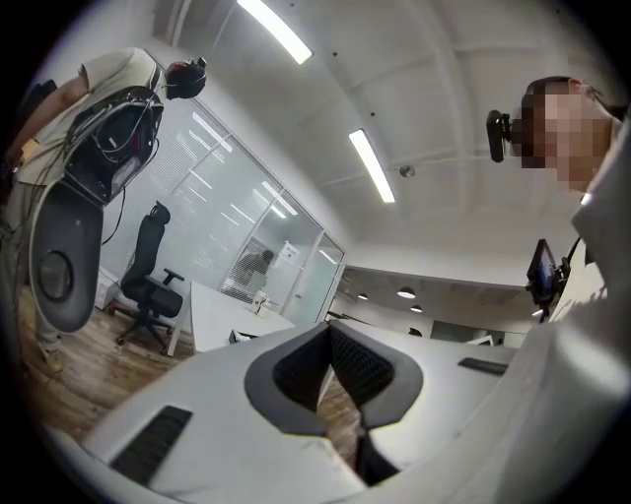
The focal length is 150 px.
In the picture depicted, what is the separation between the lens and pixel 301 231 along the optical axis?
2.465 metres

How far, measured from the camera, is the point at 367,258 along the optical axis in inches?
125.06

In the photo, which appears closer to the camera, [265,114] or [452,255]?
[265,114]

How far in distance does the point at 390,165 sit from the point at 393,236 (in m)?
1.475

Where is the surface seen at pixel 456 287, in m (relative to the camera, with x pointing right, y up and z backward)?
(4.914, -1.465, -4.240)

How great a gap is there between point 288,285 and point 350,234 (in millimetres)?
1947

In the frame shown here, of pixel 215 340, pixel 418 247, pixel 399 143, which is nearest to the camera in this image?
pixel 215 340

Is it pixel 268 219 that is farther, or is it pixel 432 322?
pixel 432 322

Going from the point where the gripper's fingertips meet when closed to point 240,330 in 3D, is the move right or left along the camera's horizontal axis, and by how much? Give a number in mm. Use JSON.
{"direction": "left", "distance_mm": 449}

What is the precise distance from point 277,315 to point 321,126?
9.496 ft

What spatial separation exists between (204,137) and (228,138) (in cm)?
30.1

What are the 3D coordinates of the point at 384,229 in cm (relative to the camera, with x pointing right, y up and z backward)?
(144.3, 43.4, -334.0)

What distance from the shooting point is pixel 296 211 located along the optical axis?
7.713 ft

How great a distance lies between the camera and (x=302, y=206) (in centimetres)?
240.5

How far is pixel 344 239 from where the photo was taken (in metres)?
3.360

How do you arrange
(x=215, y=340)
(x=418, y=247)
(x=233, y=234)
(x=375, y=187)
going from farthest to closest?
(x=375, y=187)
(x=418, y=247)
(x=233, y=234)
(x=215, y=340)

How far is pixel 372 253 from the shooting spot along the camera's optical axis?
10.415 ft

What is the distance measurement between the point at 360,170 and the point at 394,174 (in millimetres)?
663

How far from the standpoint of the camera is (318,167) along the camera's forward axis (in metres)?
2.614

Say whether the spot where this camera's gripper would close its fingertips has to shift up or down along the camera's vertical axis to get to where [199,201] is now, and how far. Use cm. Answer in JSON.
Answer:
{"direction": "up", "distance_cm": 58.2}

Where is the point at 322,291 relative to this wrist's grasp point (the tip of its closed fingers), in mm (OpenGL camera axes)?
(-6, -856, -2888)

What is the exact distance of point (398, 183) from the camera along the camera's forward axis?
8.539 ft

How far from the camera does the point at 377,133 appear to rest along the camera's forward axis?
1.956 meters

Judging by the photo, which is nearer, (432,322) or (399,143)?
(399,143)

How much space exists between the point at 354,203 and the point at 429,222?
1.761m

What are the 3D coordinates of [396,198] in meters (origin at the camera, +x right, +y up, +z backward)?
(1.595, 1.079, -2.922)

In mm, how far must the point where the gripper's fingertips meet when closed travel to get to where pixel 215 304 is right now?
1059
